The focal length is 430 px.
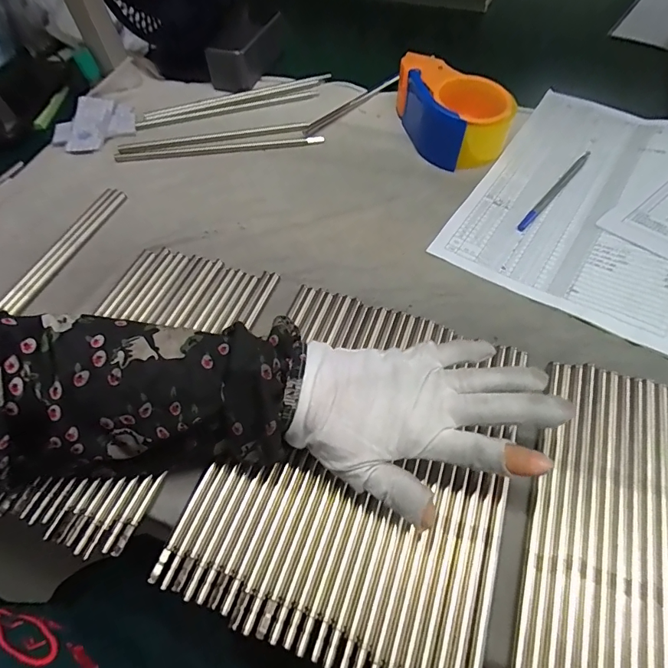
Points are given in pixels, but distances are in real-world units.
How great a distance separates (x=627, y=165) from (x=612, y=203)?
68mm

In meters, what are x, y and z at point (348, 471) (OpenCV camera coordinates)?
(0.009, 0.079, 0.247)

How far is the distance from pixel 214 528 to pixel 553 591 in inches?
8.00

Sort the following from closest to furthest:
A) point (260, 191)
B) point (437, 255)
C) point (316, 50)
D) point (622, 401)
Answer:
point (622, 401) → point (437, 255) → point (260, 191) → point (316, 50)

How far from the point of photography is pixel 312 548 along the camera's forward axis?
0.868ft

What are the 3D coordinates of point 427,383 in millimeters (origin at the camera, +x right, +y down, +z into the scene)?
(59, 31, 269)

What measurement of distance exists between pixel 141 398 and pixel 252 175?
0.324 meters

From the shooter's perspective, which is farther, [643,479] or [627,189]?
[627,189]

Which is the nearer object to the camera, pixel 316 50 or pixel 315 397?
pixel 315 397

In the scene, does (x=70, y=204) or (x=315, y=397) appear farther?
(x=70, y=204)

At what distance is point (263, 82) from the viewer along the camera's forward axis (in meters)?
0.590

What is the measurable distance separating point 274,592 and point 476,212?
369 millimetres

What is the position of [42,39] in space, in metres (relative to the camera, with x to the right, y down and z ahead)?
(-0.514, -0.520, 0.759)

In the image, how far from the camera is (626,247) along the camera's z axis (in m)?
0.385

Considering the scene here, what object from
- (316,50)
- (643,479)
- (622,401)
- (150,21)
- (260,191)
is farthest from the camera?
(316,50)

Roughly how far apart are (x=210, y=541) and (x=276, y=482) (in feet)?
0.171

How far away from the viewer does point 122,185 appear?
490 millimetres

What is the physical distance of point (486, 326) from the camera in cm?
35.0

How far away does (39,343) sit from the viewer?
22.9cm

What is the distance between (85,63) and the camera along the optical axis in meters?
0.584

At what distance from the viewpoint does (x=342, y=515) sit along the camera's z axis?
0.895 ft

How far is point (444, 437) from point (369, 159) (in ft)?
1.126

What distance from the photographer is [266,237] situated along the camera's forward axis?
1.380ft
